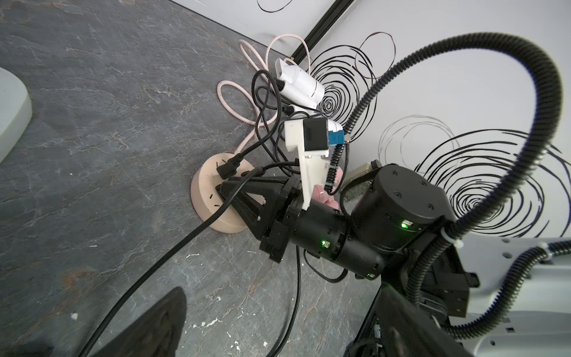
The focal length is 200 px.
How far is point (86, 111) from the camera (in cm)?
22.8
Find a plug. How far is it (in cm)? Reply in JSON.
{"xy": [227, 170], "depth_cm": 28.2}
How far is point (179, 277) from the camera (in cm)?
22.3
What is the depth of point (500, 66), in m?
0.452
